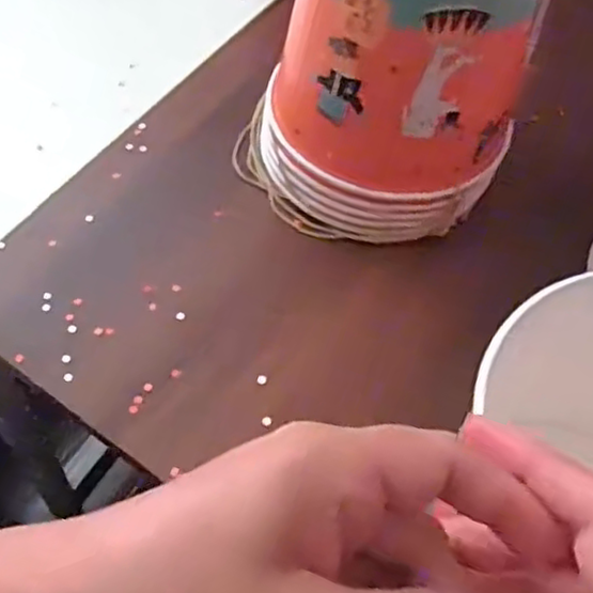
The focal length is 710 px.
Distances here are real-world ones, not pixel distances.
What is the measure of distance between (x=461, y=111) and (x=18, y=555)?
345mm

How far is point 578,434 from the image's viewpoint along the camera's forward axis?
1.324 feet

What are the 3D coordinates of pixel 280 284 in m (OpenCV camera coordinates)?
(-0.012, -0.007, 0.480)

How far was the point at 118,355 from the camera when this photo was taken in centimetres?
43.3

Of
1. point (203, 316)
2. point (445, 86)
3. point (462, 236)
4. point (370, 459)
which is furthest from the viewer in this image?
point (462, 236)

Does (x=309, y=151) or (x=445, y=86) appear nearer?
(x=445, y=86)

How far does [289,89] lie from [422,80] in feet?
0.323

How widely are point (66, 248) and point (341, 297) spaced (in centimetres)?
18.7

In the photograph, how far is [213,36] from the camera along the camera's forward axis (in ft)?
1.980

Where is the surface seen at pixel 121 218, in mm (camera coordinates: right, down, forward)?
(-122, -54, 486)

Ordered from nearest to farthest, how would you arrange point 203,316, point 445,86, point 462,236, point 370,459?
point 370,459 → point 445,86 → point 203,316 → point 462,236

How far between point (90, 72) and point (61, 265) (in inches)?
7.67

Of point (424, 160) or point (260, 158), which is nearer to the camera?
point (424, 160)

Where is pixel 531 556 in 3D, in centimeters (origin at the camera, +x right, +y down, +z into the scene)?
(6.3, 7.1, 19.9)

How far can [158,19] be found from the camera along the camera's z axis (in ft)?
1.990

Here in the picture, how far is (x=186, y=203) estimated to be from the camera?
1.643 feet

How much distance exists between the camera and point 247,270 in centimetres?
48.0

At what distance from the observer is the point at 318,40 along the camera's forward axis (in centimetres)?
42.5

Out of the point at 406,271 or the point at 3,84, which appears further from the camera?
the point at 3,84

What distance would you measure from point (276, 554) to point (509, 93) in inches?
13.81

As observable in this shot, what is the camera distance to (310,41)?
0.434 metres

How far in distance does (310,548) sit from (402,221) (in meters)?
0.328

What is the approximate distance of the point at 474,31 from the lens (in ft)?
1.295
